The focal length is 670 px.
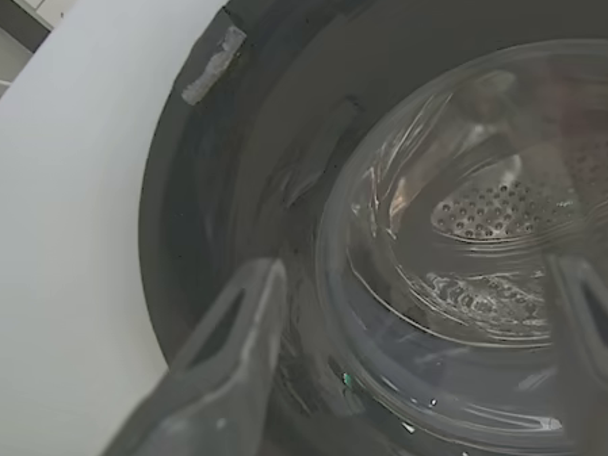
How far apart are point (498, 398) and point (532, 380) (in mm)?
31

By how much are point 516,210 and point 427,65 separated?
0.472 feet

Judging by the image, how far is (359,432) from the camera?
47.8 centimetres

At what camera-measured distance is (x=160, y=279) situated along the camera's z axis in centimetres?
42.1

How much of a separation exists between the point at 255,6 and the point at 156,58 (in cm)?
7.7

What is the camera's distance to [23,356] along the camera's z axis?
1.723 ft

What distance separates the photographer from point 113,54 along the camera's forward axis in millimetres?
387

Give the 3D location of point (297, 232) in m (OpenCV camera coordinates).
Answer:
(-0.003, 0.002, 0.414)

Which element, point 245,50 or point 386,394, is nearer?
point 245,50

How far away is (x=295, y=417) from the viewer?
18.49 inches

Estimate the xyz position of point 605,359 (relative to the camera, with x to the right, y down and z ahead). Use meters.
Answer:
(0.037, 0.017, 0.078)

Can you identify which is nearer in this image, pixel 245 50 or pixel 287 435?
pixel 245 50

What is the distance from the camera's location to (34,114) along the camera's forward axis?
41.7cm

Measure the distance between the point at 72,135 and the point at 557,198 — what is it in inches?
12.10

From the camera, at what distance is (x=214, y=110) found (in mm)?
359

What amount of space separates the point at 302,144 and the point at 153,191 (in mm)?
88

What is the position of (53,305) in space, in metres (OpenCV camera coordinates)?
(-0.170, 0.053, 0.494)

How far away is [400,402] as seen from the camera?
48.6 centimetres

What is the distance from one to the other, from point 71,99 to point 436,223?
0.24 metres

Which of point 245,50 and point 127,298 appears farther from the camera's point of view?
point 127,298

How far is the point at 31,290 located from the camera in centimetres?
48.9
